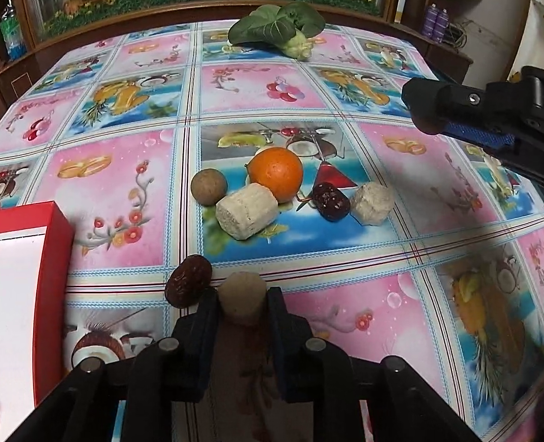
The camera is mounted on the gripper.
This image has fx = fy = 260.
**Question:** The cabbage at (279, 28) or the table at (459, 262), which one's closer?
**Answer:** the table

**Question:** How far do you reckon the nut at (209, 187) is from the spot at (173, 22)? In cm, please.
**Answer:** 114.3 centimeters

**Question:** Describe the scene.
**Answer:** A table is covered with a colourful cloth printed with fruit and flowers in square panels. Several small food-like items, including an orange ball, dark wrinkled pieces and pale lumps, sit near the middle, with a leafy green vegetable at the far edge. Black gripper fingers reach in from the bottom, a grey and black arm-like part comes in from the right, and a red-rimmed white object is at the left.

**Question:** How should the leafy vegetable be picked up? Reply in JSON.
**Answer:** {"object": "leafy green vegetable", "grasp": "hold the firm pale stem end", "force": "gentle", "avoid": "crushing or tearing the leaves"}

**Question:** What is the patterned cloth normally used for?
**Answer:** Covering and protecting a table

